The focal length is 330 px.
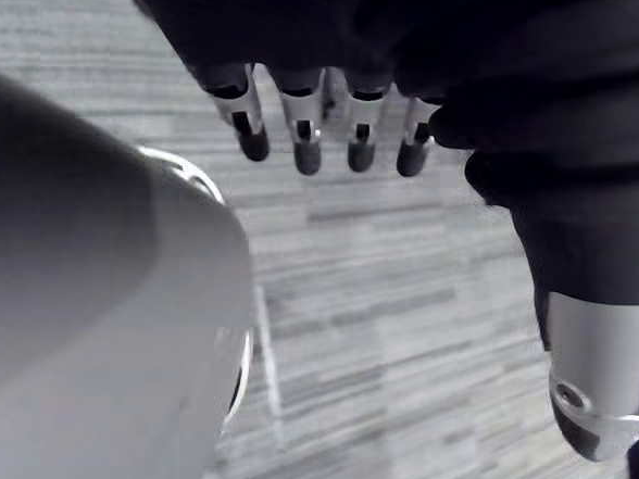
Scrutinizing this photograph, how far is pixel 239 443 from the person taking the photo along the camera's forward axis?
0.580m

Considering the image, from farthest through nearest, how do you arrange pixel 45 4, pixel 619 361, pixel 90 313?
1. pixel 45 4
2. pixel 90 313
3. pixel 619 361

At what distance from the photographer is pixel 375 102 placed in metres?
0.124

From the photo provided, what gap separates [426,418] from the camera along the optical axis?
71.7 cm

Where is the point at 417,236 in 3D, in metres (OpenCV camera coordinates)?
(0.236, -0.008, 0.775)

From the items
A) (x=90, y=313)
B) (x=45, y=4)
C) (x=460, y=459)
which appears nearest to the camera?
(x=90, y=313)

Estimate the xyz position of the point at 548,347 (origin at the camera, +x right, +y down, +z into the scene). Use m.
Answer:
(0.053, 0.025, 0.073)

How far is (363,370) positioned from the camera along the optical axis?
681 mm

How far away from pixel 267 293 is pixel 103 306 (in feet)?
1.859

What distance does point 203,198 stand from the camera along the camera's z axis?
11.4 cm

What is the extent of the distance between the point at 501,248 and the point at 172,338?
0.934m

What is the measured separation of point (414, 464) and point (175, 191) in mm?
815

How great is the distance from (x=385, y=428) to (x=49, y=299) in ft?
2.451

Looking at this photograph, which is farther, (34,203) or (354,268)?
(354,268)

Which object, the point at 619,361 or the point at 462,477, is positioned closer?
the point at 619,361

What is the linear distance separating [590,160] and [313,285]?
0.636 meters

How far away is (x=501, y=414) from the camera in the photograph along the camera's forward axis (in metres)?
0.790

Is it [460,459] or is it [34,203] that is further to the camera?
[460,459]

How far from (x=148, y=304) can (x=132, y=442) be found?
3.4cm

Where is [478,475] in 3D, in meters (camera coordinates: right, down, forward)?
(0.376, 0.557, 0.743)

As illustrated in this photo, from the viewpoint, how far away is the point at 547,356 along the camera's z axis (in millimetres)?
867

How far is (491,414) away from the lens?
0.779 metres

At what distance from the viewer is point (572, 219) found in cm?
5.2
